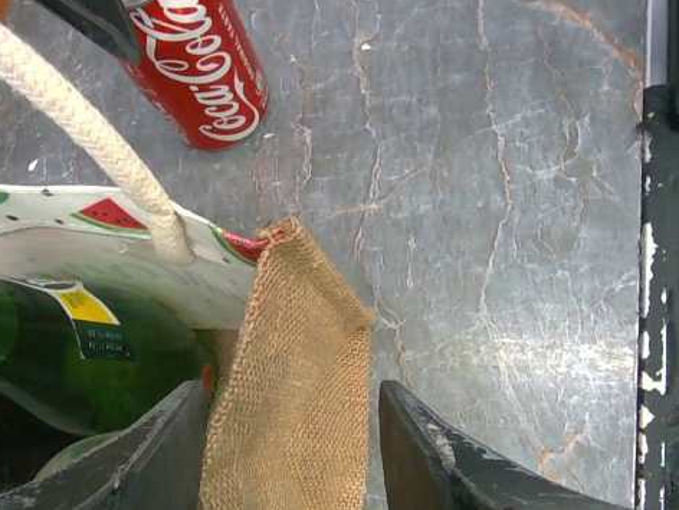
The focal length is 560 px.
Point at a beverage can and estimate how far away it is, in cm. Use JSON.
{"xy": [199, 74], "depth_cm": 27.0}
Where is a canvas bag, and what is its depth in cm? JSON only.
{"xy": [285, 457], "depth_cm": 21.2}
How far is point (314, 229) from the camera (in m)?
0.316
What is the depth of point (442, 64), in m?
0.322
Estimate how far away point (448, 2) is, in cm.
33.1
